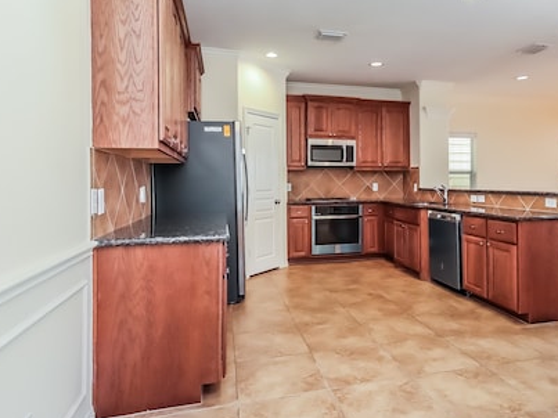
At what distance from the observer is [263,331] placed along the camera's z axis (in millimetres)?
3014

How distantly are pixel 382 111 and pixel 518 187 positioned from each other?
9.89 ft

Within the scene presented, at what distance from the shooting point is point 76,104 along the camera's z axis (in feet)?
5.84

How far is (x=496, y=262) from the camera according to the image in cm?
312

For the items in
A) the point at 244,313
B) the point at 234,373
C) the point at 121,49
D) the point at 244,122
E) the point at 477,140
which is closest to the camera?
the point at 121,49

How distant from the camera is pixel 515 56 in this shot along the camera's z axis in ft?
13.8

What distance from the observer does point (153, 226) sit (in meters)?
2.59

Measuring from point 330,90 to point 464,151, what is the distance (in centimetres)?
262

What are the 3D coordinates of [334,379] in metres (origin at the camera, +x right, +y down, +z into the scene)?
(0.32, 0.95, 2.21)

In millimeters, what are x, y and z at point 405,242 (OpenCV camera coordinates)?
(1594, 423, 4812)

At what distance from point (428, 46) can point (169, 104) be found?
3.07 metres

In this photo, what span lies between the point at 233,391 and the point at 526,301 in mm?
2256

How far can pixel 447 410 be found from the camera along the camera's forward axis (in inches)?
71.8

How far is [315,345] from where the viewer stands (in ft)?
8.86

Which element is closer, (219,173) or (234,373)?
(234,373)

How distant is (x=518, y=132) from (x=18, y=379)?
7447 mm

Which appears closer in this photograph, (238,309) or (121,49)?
(121,49)

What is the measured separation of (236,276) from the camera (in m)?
3.70

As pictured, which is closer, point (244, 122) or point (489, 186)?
point (244, 122)

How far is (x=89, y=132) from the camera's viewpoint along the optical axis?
1928mm

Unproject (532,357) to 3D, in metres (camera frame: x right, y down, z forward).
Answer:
(1.58, 0.93, 2.30)

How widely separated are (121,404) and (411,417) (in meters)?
1.36

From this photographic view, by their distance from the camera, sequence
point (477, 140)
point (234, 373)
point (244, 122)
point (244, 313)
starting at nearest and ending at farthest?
point (234, 373) < point (244, 313) < point (244, 122) < point (477, 140)
